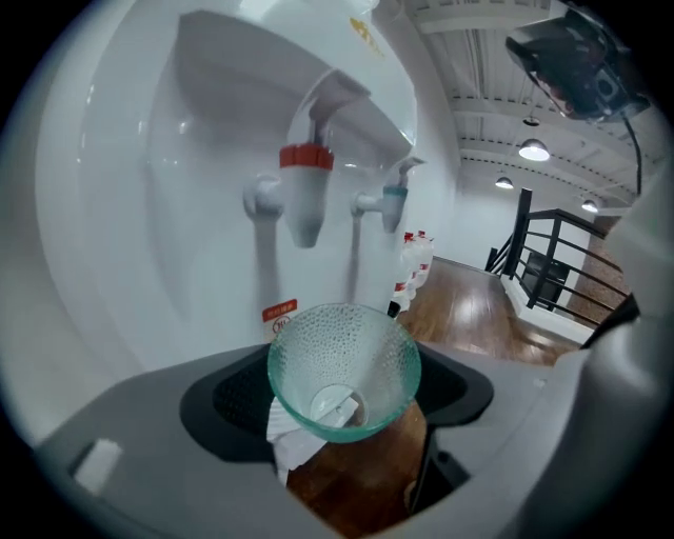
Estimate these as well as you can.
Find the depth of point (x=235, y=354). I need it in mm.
Roughly 67 mm.
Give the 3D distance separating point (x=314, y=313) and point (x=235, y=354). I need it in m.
Roughly 0.050 m.
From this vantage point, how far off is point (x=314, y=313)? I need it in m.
Roughly 0.095 m.
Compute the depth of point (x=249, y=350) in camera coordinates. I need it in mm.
Roughly 74 mm.
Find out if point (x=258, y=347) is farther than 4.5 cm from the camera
Yep.
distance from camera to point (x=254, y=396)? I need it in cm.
Roughly 6.1 cm.
